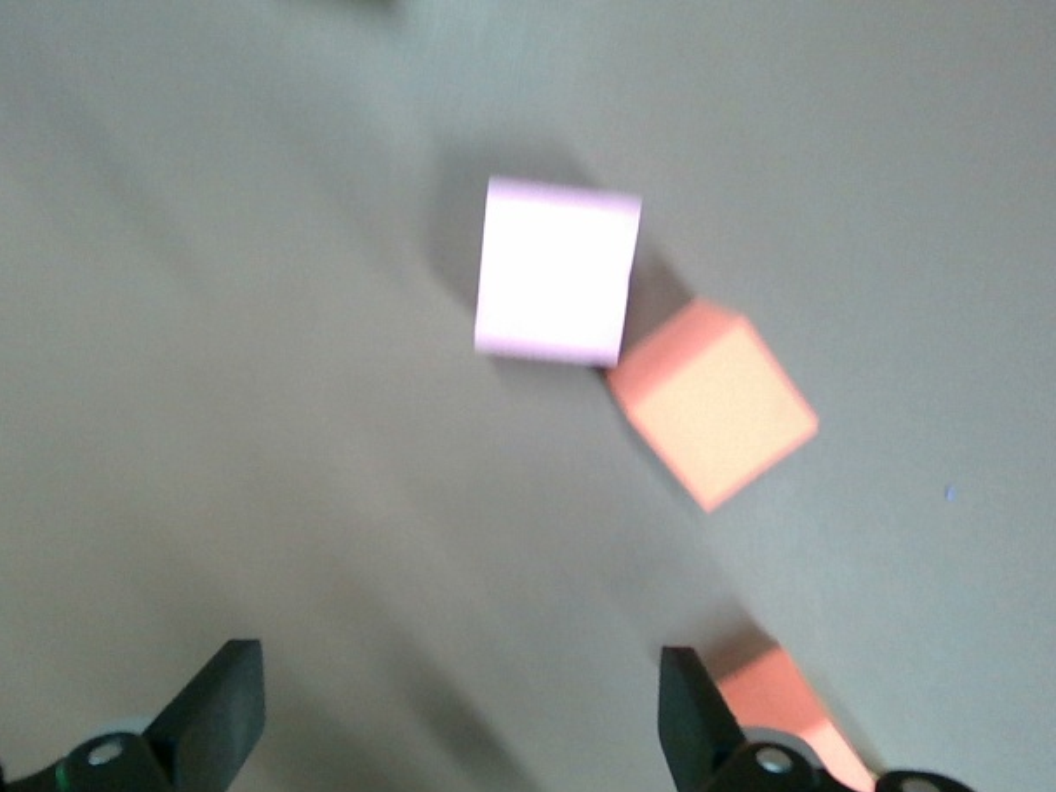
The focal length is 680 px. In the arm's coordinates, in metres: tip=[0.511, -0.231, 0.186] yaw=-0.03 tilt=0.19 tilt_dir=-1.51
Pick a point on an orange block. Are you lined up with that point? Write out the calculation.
Orange block: at (701, 387)
Going straight down, the gripper lands at: (477, 442)
Offset right in the picture ≈ 0.096 m
Offset up in the picture ≈ 0.042 m
Picture right, in the arm's axes = (cos(yaw), sin(yaw)) = (cos(-0.03), sin(-0.03)) = (1.000, -0.030)
Picture up, in the arm's axes = (-sin(yaw), cos(yaw)) = (0.030, 1.000)
Move = offset right · picture right + offset up · picture up = 0.096 · (1.000, -0.030) + 0.042 · (0.030, 1.000) = (0.097, 0.039) m
New position = tip + move = (0.511, -0.231) + (0.097, 0.039) = (0.608, -0.192) m
Distance to move = √(0.097² + 0.039²) = 0.105 m
Lined up (within 0.02 m)? 0.105 ≥ 0.02, so no
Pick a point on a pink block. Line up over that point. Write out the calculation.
Pink block: at (559, 242)
Going straight down, the gripper lands at: (477, 442)
Offset right in the picture ≈ 0.036 m
Offset up in the picture ≈ 0.100 m
Picture right, in the arm's axes = (cos(yaw), sin(yaw)) = (cos(-0.03), sin(-0.03)) = (1.000, -0.030)
Picture up, in the arm's axes = (-sin(yaw), cos(yaw)) = (0.030, 1.000)
Move = offset right · picture right + offset up · picture up = 0.036 · (1.000, -0.030) + 0.100 · (0.030, 1.000) = (0.039, 0.099) m
New position = tip + move = (0.511, -0.231) + (0.039, 0.099) = (0.550, -0.132) m
Distance to move = √(0.039² + 0.099²) = 0.106 m
Lined up before moving (within 0.02 m)? 0.106 ≥ 0.02, so no
